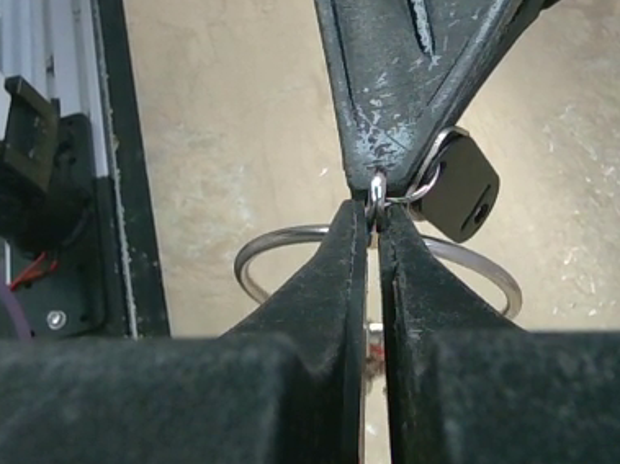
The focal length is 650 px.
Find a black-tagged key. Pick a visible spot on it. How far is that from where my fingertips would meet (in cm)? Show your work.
Where the fingertips would meet: pixel (370, 210), depth ≈ 15.0 cm
Black-tagged key: pixel (457, 206), depth ≈ 16.3 cm
Ahead = object depth - fingertip depth = 16.3 - 15.0 = 1.3 cm
Right of the fingertips ≈ 2.2 cm
Down from the fingertips ≈ 0.0 cm
Distance = sqrt(ahead^2 + right^2 + down^2) = sqrt(1.3^2 + 2.2^2 + 0.0^2) = 2.6 cm
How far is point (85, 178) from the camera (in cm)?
53.0
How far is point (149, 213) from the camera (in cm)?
52.6
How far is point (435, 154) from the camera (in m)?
0.145
